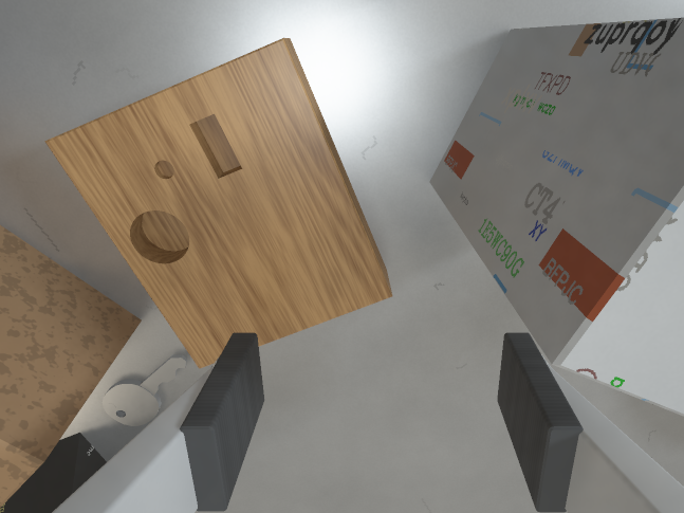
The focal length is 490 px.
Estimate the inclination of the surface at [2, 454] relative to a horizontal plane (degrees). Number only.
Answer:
0
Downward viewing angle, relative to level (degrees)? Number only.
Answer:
66
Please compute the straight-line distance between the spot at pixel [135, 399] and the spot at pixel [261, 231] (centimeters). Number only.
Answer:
11
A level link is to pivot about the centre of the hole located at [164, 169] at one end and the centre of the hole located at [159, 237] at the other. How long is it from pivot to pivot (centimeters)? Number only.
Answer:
2
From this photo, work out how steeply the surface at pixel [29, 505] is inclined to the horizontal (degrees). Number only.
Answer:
62
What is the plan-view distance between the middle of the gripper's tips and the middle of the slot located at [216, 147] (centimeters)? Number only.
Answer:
8
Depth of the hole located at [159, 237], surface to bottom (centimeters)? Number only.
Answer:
1
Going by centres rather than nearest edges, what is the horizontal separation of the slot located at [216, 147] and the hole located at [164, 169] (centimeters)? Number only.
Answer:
2
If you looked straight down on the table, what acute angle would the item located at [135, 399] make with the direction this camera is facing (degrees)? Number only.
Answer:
49
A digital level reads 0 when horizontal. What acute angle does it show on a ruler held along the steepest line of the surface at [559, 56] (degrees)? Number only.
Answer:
90
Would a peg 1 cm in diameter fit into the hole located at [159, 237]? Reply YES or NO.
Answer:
YES
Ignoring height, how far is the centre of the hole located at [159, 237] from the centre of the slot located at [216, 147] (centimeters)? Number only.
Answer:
4
